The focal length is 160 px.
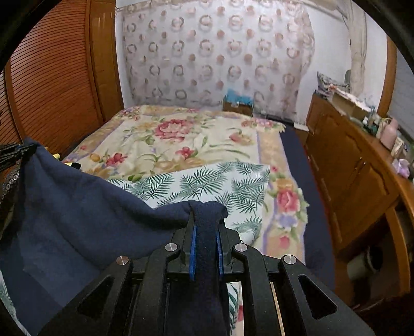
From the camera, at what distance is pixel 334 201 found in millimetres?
995

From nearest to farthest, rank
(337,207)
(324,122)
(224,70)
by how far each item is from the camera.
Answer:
(337,207), (324,122), (224,70)

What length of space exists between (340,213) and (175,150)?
1.247 metres

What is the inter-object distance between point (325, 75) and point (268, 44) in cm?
72.5

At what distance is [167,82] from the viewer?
5.244 ft

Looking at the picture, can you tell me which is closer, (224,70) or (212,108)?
(224,70)

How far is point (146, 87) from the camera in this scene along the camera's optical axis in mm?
1661

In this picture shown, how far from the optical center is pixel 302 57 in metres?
1.081

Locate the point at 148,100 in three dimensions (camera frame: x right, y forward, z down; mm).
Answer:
(-722, 1788, -958)

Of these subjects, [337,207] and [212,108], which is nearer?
[337,207]

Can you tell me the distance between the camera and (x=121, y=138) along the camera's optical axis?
0.923 meters

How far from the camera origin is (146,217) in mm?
224

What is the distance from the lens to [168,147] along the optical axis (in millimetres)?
867

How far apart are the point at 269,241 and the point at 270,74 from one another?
159.6 cm

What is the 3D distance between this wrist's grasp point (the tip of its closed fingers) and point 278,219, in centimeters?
52.8

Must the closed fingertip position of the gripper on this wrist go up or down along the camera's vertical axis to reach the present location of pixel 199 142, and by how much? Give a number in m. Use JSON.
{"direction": "up", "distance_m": 0.229}

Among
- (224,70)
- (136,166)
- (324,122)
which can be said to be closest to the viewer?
(136,166)

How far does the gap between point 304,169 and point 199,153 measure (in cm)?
59.7

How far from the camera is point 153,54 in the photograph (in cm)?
134.7

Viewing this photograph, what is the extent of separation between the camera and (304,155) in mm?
872

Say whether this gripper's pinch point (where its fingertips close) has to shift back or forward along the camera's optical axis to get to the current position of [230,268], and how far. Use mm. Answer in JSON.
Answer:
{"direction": "back", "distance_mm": 61}

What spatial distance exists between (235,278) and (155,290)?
3.8 centimetres

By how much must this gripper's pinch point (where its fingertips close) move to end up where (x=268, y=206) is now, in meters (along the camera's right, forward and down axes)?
(0.248, 0.476, 0.082)

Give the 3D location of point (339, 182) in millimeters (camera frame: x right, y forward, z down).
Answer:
(1043, 935, 44)

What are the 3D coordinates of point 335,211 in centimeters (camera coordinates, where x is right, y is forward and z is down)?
(102.5, 94.9, 27.8)

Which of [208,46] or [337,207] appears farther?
[208,46]

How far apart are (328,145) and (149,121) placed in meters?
1.529
